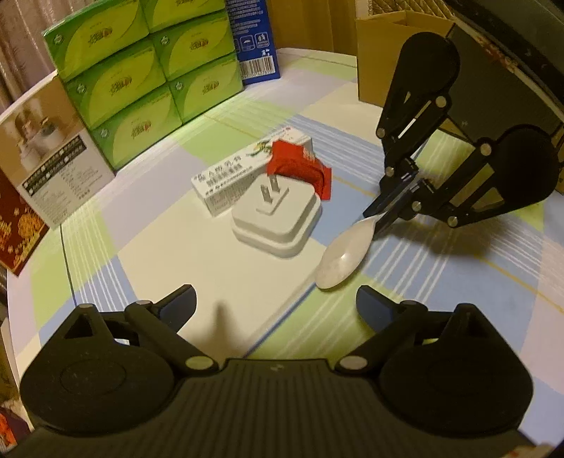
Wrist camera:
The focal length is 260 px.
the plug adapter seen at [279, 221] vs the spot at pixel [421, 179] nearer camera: the spot at pixel [421, 179]
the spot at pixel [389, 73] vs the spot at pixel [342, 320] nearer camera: the spot at pixel [342, 320]
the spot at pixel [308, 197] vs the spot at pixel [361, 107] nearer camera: the spot at pixel [308, 197]
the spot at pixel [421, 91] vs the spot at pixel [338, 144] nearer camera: the spot at pixel [421, 91]
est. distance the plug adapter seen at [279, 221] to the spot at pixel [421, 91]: 13.7 cm
